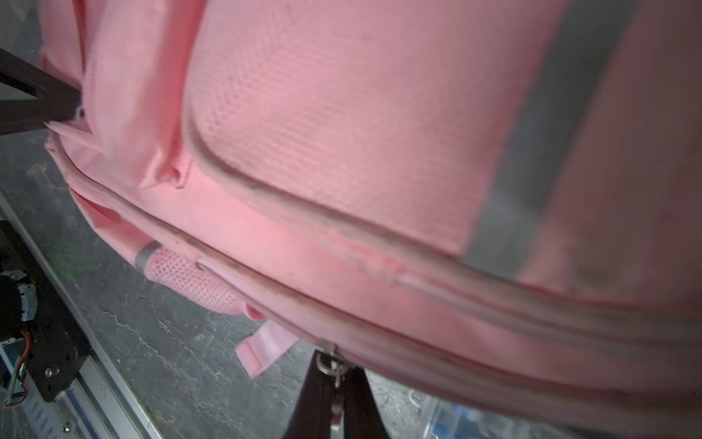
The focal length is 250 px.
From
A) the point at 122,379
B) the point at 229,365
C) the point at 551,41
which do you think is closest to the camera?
the point at 551,41

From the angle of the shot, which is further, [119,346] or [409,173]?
[119,346]

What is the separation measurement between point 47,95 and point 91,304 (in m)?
0.20

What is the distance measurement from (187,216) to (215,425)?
0.20 meters

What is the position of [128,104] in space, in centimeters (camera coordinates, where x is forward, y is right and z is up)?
(8.1, -6.9, 3.5)

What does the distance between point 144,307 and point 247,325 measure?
4.36 inches

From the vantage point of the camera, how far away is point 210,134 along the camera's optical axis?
65 mm

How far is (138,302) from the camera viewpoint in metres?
0.23

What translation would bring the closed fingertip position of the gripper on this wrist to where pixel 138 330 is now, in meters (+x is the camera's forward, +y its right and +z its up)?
(0.135, -0.184, -0.047)

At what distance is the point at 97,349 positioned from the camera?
0.799ft

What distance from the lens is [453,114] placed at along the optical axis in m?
0.05

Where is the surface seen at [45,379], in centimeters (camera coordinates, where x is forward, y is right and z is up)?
(24.4, -28.9, -14.9)

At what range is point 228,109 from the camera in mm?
61

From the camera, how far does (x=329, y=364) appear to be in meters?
0.08

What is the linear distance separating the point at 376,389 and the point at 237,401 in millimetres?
113

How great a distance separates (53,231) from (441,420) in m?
0.41

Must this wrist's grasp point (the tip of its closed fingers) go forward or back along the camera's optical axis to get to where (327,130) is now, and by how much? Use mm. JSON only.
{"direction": "back", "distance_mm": 40}

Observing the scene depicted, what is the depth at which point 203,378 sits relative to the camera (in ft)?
0.68

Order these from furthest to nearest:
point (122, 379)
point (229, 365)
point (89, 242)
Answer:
1. point (89, 242)
2. point (122, 379)
3. point (229, 365)

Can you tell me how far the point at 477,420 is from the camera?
147mm

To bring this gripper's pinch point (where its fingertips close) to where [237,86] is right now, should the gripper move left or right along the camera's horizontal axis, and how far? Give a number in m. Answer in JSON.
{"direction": "left", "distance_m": 0.023}

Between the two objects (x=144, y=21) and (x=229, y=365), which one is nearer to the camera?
(x=144, y=21)

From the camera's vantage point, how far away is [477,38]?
0.160 ft

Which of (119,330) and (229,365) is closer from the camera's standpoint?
(229,365)

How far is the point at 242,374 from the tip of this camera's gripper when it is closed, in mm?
141

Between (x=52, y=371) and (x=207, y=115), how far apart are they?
342 mm

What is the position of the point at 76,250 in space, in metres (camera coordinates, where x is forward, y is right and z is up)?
(0.259, -0.273, -0.030)
